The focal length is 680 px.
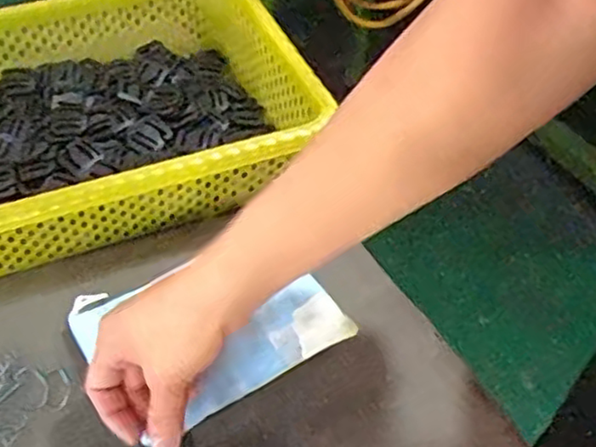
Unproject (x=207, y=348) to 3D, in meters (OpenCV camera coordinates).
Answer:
(-0.047, 0.065, 0.349)

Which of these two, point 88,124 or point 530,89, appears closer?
point 530,89

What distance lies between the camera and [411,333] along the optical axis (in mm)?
493

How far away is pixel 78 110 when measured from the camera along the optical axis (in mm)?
574

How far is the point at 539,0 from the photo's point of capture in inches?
11.87

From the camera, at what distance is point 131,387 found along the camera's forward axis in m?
0.389

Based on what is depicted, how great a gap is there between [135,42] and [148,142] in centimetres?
14.9

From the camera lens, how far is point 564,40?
30.6 centimetres

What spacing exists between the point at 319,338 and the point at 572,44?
24.5 cm

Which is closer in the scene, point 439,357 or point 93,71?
point 439,357

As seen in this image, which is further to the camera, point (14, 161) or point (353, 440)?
point (14, 161)

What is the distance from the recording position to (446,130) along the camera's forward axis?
1.063ft

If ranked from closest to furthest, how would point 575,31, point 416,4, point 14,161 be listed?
1. point 575,31
2. point 14,161
3. point 416,4

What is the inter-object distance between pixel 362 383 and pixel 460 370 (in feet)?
0.237

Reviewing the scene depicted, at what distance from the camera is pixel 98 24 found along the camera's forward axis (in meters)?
0.625

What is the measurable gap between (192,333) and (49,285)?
211mm

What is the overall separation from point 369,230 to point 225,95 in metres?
0.304

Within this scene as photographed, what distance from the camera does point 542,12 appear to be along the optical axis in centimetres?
30.3

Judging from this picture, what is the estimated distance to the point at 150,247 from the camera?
53.7 centimetres

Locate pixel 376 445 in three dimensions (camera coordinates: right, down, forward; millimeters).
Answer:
(50, 143, 441)

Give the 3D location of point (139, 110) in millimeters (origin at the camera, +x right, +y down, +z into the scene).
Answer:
(-139, -100, 586)

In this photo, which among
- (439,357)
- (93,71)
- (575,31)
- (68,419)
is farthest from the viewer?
(93,71)
